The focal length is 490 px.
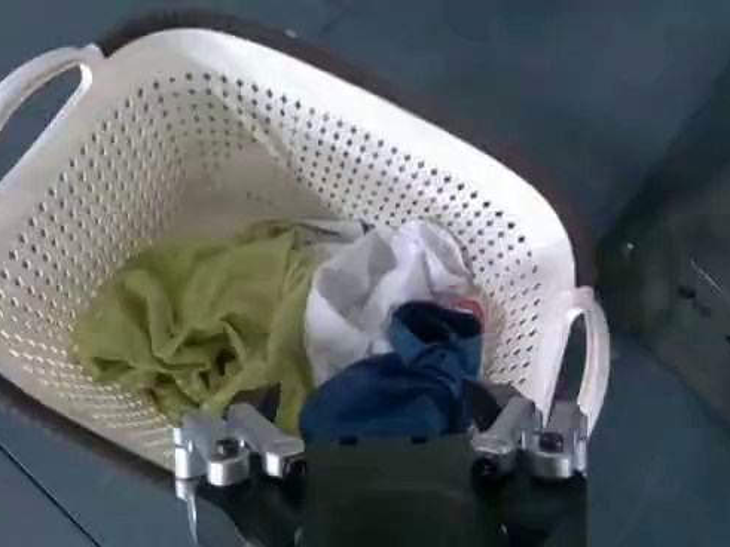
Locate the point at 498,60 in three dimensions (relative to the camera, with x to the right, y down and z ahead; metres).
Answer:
(0.191, -0.305, 0.708)

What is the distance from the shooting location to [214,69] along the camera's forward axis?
1.282ft

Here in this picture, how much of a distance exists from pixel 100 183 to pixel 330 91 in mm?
207

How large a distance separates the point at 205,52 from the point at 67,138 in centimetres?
12.1

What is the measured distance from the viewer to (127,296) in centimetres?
45.8

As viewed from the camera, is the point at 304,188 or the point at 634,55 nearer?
the point at 304,188

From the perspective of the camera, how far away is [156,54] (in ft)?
1.196

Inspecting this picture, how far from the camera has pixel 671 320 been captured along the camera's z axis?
23.41 inches

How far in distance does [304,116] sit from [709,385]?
587mm

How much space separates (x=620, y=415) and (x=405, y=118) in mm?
486

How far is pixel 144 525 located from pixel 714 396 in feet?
2.285

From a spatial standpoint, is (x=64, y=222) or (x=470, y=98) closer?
(x=64, y=222)

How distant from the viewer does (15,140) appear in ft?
1.887

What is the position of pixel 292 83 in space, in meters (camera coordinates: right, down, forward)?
(-0.059, -0.152, 0.393)

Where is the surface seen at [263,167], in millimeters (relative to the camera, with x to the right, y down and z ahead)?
(-104, -109, 502)

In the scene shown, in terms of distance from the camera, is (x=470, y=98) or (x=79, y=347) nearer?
(x=79, y=347)

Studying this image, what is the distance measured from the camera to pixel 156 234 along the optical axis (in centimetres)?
50.7

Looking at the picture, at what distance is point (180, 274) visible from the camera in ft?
1.558

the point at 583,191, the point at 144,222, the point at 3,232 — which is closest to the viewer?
the point at 3,232

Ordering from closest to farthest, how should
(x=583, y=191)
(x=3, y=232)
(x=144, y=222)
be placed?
(x=3, y=232) → (x=144, y=222) → (x=583, y=191)

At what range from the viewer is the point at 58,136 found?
1.142 feet

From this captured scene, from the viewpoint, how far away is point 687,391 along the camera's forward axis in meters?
0.654

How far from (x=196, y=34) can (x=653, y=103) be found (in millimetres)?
670
